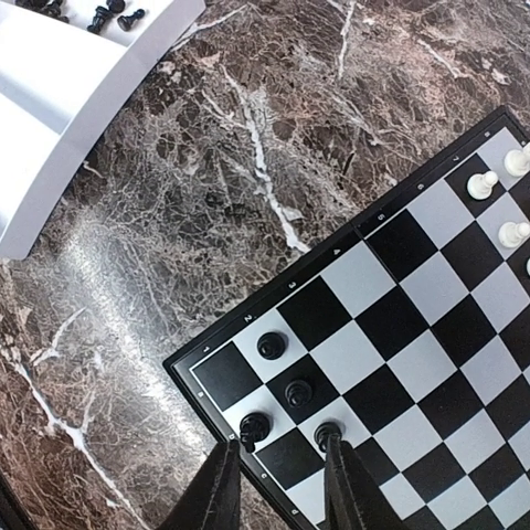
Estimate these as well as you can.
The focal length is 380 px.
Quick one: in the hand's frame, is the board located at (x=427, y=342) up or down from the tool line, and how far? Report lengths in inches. The TCP, moving up or down in the end effector's frame to center on the board located at (x=427, y=342), needs to go 1.6 inches down.
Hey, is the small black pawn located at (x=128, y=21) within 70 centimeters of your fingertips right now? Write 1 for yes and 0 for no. 1
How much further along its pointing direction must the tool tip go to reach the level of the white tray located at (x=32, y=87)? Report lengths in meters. I'd say 0.252 meters.
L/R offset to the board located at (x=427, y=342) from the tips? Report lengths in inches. 3.3 inches right to line up with the board located at (x=427, y=342).
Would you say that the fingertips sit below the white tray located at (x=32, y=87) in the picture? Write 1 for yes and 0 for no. 1.
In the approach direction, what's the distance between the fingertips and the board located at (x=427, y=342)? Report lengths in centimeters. 10.3 centimeters from the fingertips.
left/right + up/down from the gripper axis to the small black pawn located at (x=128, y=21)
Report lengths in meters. To line the gripper up with the small black pawn located at (x=128, y=21) in its own frame, it should move 0.130 meters left and 0.163 meters up.
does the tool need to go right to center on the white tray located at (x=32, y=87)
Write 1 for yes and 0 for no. 0
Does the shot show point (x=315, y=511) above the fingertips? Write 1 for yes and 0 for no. 0.
